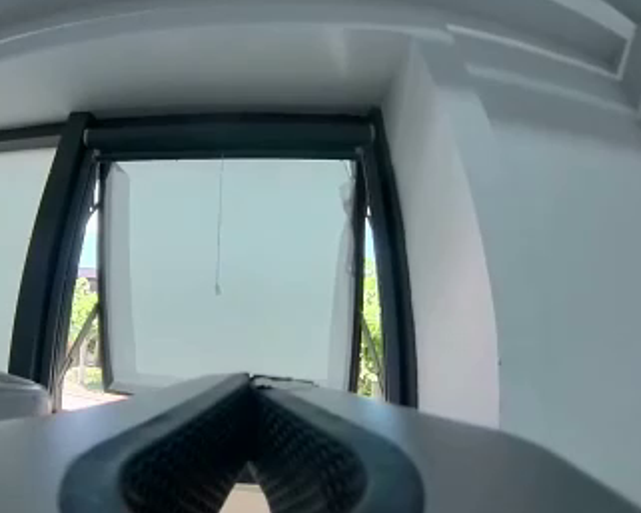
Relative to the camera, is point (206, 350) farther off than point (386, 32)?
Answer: Yes.
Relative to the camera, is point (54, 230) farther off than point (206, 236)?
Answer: No.
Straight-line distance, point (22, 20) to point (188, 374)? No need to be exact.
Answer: 1.23 m.
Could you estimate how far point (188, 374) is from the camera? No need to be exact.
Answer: 0.89 m.
